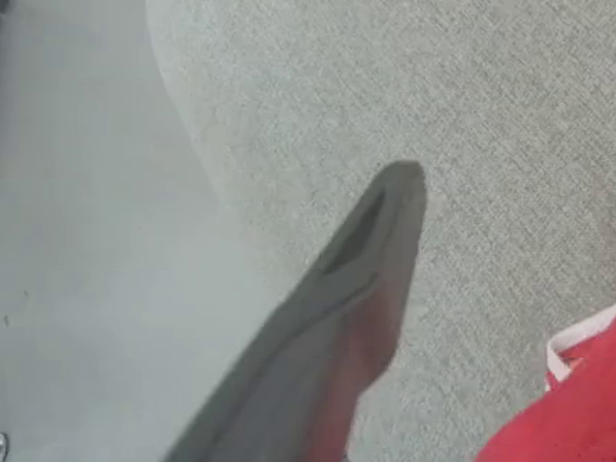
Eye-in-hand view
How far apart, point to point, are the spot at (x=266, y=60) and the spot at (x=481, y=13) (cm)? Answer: 11.6 centimeters
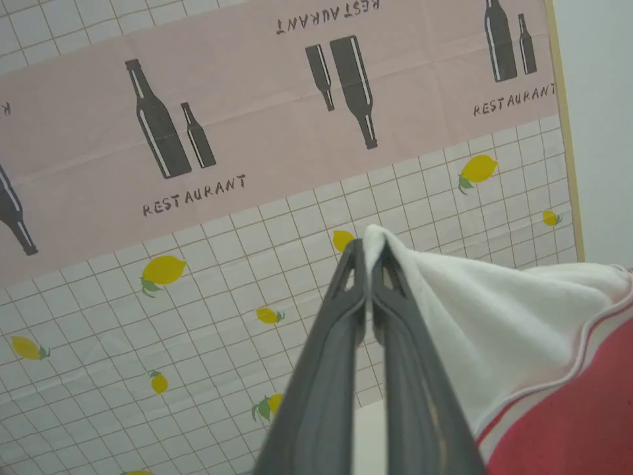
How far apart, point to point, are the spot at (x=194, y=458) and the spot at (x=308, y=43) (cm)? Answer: 82.1 centimeters
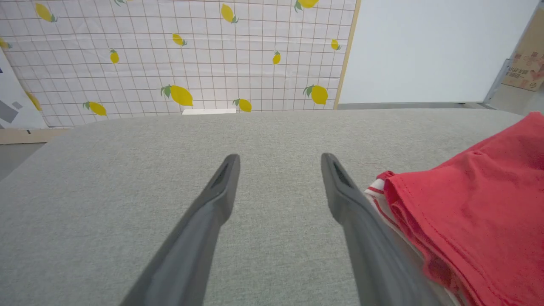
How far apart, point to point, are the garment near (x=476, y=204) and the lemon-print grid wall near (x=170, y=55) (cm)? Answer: 89.6 centimeters
